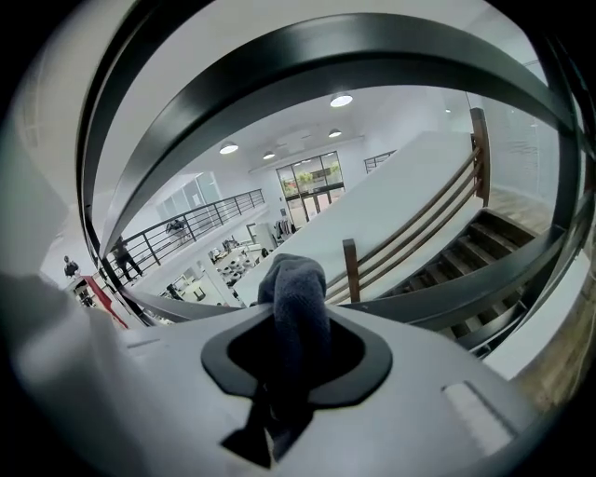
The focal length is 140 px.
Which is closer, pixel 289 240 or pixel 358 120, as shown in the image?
pixel 289 240

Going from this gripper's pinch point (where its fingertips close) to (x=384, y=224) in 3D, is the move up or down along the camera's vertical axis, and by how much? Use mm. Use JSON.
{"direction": "up", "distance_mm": 189}

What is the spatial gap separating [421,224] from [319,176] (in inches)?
264.53

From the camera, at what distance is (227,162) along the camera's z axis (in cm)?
531.0

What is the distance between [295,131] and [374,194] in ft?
18.215

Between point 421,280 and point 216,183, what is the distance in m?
6.458

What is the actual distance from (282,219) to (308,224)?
684.7 centimetres

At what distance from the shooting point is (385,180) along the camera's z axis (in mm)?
1314

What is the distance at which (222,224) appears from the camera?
4.859 m

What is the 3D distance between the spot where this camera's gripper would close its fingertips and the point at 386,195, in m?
1.631

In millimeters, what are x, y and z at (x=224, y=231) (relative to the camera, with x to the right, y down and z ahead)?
(-2612, -146, 4377)

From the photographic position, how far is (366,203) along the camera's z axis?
1.448 metres

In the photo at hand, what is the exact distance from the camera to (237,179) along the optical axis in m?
6.133

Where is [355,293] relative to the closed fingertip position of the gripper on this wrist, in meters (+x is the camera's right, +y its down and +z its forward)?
(0.747, 0.767, 1.735)

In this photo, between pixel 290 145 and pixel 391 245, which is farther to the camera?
pixel 290 145

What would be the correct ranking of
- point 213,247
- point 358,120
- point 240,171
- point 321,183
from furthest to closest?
1. point 321,183
2. point 240,171
3. point 358,120
4. point 213,247

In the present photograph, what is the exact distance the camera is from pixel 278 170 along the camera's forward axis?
294.44 inches

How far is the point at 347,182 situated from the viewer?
23.187 ft

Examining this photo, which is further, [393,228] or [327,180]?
[327,180]

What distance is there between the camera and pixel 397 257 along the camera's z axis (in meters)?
1.589

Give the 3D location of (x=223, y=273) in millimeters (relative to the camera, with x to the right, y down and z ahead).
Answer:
(-2739, 1307, 4447)

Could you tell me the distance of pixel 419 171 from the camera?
46.78 inches

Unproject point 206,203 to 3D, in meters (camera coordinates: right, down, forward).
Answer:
(-4.062, -1.361, 5.191)

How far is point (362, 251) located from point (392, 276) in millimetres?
581

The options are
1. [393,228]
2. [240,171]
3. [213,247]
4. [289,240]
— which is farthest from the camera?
[240,171]

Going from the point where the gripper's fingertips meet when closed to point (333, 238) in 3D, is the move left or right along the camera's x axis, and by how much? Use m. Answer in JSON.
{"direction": "right", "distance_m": 0.384}

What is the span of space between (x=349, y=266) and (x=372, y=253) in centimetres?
32.0
